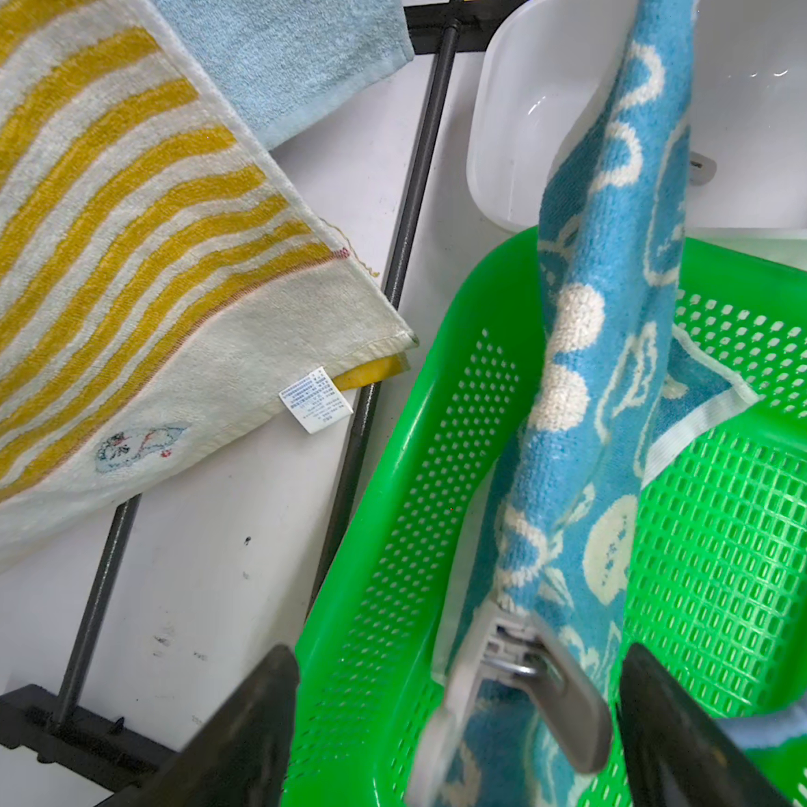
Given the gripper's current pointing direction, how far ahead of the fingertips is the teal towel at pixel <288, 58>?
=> 0.29 m
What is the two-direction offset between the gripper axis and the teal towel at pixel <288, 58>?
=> 0.11 m left and 0.14 m up
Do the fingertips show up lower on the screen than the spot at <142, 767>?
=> No
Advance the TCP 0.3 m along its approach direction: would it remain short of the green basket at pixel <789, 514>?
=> No
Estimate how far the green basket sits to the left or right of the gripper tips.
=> 0.19 m right
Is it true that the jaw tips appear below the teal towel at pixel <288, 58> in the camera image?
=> Yes
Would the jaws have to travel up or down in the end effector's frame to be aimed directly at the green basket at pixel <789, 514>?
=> Down
